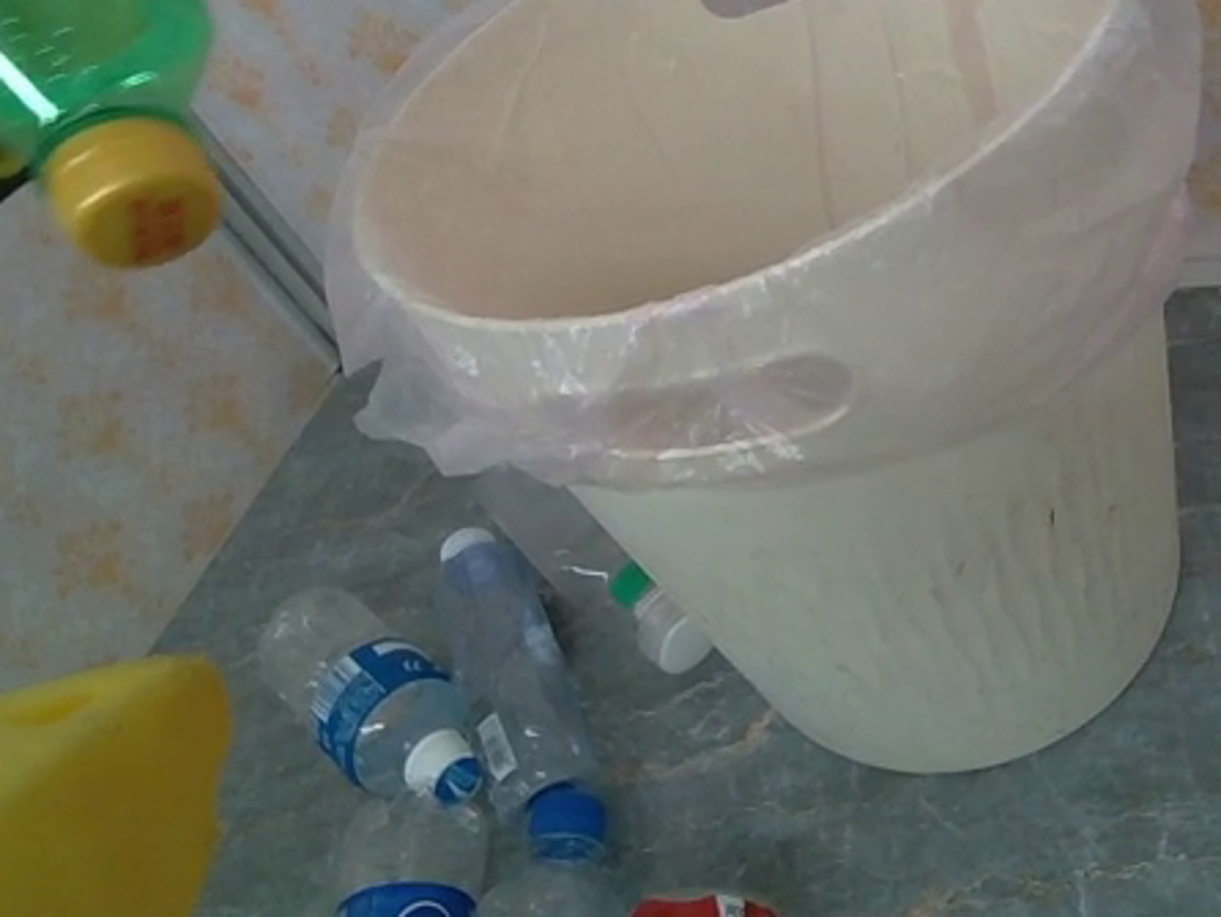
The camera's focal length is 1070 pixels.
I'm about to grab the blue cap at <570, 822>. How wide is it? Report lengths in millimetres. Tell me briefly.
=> It's about 33 mm across.
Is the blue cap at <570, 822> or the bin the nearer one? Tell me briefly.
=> The closer one is the blue cap.
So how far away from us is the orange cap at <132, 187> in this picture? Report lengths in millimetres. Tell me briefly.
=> Estimated at 211 mm.
